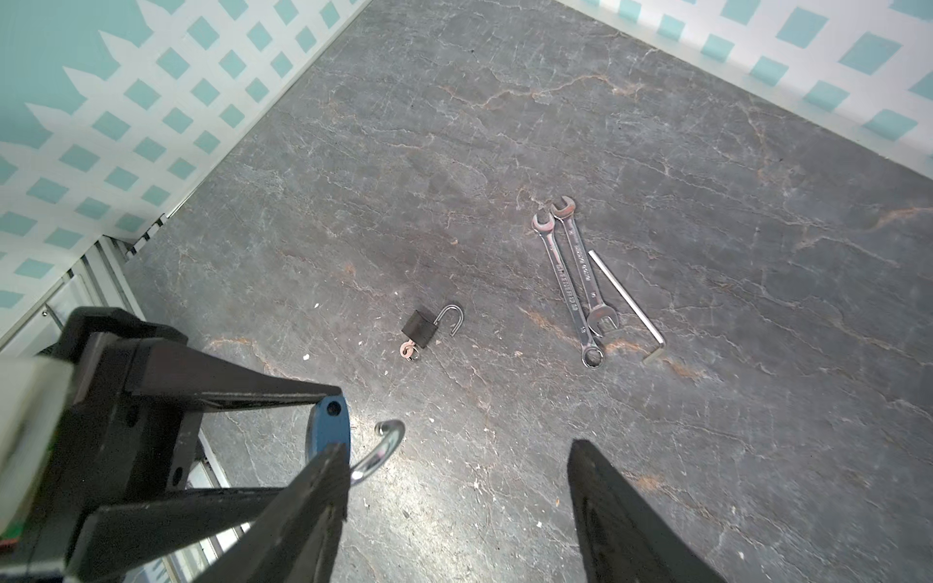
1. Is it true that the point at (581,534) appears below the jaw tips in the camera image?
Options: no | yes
yes
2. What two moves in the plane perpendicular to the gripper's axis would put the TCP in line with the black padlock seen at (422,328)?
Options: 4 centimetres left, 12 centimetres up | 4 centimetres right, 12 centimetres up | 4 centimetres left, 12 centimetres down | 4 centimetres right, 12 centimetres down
4 centimetres left, 12 centimetres down
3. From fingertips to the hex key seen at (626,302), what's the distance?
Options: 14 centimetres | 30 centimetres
30 centimetres
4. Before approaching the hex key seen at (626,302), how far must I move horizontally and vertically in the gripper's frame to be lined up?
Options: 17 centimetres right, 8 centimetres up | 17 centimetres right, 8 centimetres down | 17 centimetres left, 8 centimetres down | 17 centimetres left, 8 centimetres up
17 centimetres right, 8 centimetres down
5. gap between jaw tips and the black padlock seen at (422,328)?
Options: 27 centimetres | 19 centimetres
27 centimetres
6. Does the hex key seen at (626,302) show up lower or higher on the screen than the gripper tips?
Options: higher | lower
higher
